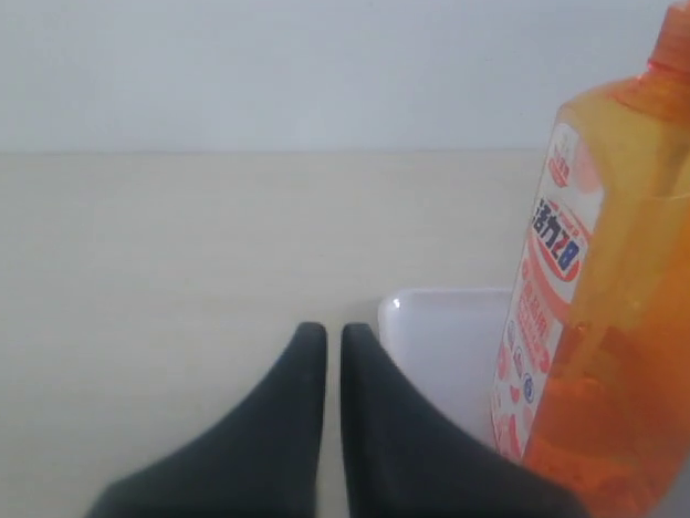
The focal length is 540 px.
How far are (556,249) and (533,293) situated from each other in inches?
1.35

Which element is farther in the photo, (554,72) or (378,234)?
(554,72)

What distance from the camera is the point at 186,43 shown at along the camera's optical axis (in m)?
0.58

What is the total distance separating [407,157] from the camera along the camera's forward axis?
2.126 ft

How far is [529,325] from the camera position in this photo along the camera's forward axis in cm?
26.0

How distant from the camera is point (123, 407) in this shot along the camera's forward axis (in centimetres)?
34.5

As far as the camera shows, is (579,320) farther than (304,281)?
No

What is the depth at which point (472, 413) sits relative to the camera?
1.110 ft

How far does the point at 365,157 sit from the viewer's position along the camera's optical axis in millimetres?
651

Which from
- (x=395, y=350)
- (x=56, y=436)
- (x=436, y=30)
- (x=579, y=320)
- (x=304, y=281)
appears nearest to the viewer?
(x=579, y=320)

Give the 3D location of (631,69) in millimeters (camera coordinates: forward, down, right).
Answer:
(605, -211, 319)

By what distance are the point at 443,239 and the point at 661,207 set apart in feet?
1.03

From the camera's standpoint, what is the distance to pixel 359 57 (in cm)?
59.3

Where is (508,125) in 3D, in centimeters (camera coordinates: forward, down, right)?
(64.7, -15.9, 19.5)

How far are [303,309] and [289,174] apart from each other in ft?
0.79

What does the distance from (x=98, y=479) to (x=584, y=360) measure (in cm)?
25.7

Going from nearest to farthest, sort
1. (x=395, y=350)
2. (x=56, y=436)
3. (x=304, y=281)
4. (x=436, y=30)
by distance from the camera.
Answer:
(x=56, y=436), (x=395, y=350), (x=304, y=281), (x=436, y=30)

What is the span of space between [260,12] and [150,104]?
6.62 inches

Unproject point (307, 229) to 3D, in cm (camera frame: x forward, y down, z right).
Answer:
(51.9, -2.8, -3.5)

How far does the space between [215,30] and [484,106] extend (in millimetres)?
314

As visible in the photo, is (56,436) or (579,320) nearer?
(579,320)

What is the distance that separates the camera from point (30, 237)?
20.25 inches

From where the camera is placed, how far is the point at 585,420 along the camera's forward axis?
0.24 m
